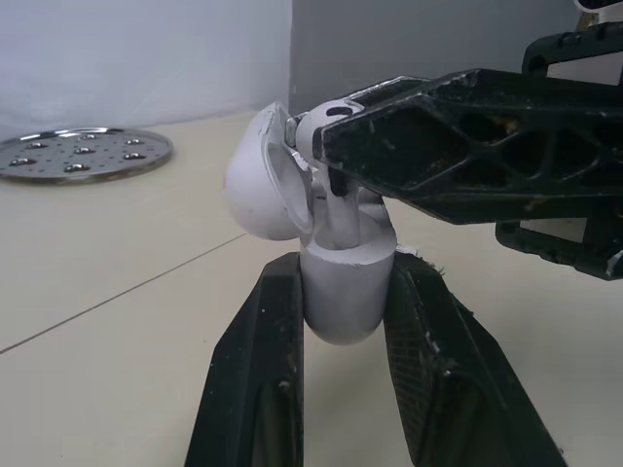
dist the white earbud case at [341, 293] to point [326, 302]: 0.004 meters
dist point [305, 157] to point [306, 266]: 0.022 meters
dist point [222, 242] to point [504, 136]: 0.235 meters
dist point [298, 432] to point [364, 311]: 0.028 meters
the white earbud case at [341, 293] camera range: 0.077 meters
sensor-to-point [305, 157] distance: 0.071 meters
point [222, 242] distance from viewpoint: 0.276 meters
